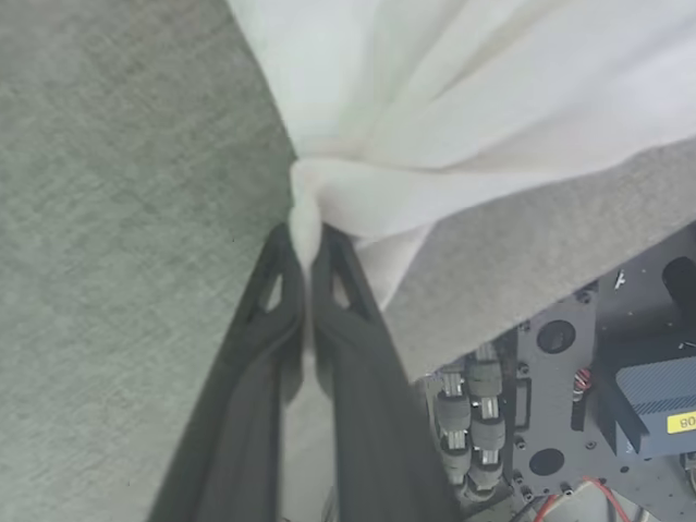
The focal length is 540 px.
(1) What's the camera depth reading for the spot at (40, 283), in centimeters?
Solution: 10.9 centimetres
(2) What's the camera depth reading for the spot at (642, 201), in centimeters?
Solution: 11.1 centimetres
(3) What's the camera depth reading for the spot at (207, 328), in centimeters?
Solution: 11.7 centimetres
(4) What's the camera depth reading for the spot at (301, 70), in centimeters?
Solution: 8.7 centimetres
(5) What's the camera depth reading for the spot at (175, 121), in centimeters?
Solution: 9.3 centimetres
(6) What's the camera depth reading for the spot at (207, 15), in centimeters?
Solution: 8.4 centimetres
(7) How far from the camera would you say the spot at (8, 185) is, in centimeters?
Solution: 9.7 centimetres
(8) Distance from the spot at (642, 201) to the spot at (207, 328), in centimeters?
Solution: 9.6 centimetres
